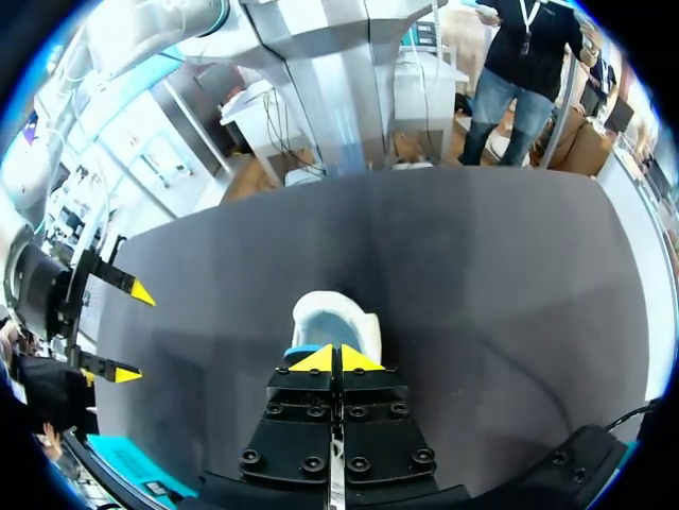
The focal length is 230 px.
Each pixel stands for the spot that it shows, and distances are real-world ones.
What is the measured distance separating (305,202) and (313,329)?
270 millimetres

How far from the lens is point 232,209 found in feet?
1.47

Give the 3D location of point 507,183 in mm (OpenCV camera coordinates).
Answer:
(333, -151, 330)

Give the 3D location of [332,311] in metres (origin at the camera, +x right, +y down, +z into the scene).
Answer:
(-0.005, 0.044, 0.186)

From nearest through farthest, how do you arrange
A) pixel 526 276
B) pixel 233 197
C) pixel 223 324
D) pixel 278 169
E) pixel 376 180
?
pixel 526 276 < pixel 223 324 < pixel 376 180 < pixel 278 169 < pixel 233 197

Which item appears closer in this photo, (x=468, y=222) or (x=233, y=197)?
(x=468, y=222)

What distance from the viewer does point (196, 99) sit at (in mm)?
1184

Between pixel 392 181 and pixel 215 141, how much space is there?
6.167 feet

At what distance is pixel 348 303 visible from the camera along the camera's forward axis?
19.1 cm

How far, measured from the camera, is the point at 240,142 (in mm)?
1781

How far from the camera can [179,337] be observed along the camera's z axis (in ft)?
1.09

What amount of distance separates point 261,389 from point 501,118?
4.469 ft

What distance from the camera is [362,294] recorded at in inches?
11.93

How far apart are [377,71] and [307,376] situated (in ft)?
2.27

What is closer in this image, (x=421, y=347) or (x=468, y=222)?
(x=421, y=347)

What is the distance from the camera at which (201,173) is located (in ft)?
6.17

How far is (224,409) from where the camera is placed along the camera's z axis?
25.9 cm

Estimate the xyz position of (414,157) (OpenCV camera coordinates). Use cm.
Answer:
(55.6, -74.5, 145.3)

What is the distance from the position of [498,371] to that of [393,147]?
2.660 feet

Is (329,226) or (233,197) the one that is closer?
(329,226)

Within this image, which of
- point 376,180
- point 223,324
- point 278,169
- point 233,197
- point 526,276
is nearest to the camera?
point 526,276

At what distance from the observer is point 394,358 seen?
0.26 meters

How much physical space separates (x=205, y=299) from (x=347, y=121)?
1.884 feet
